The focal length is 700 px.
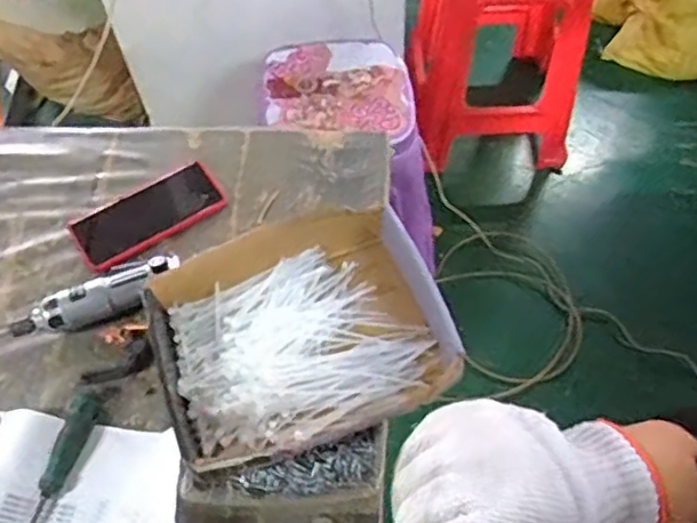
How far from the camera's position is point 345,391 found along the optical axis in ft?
1.99

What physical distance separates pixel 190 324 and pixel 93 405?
12.9 cm

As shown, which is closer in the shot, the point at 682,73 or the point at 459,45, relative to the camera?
the point at 459,45

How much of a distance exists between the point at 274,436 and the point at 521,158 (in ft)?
4.69

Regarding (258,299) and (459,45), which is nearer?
(258,299)

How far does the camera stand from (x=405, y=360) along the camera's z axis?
0.63 meters

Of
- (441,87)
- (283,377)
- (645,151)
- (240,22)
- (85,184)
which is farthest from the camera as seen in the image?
(645,151)

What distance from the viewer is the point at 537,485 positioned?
0.954 feet

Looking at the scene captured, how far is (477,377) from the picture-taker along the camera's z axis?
4.917 feet

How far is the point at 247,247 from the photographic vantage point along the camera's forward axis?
2.167ft

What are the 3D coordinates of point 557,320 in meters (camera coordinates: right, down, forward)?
(0.479, 0.135, 1.609)

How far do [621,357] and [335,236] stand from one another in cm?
108.0

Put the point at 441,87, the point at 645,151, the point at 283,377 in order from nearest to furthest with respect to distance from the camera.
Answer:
the point at 283,377 → the point at 441,87 → the point at 645,151

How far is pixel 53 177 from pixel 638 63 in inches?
73.83

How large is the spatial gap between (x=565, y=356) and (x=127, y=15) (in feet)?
3.96

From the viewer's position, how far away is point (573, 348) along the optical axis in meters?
1.57

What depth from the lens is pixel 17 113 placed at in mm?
1944

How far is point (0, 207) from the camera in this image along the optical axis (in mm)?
814

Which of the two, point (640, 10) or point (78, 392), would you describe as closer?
point (78, 392)

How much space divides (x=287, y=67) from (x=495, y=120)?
0.61 metres

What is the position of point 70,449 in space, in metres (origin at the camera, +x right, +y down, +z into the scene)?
(-0.260, 0.175, 0.653)

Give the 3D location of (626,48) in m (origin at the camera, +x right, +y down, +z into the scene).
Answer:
(0.860, -0.658, 2.165)

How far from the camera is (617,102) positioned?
2.08 m
